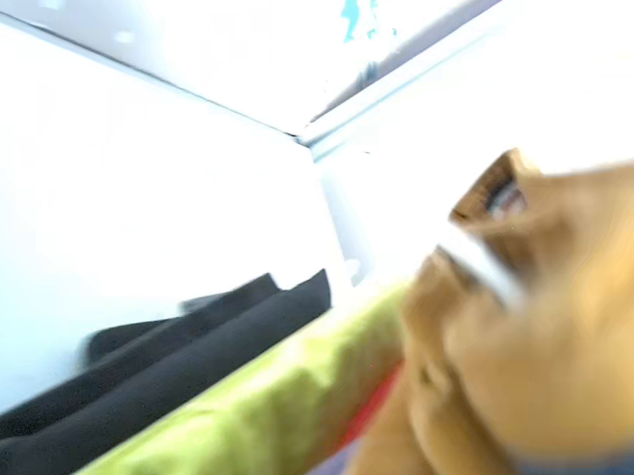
| the surface at (67, 172) z-depth (centimeters) | 27.1 |
| range the surface at (67, 172) to the surface at (470, 41) (centimeters) | 38.2 |
| the surface at (106, 274) depth (centimeters) | 26.4 |
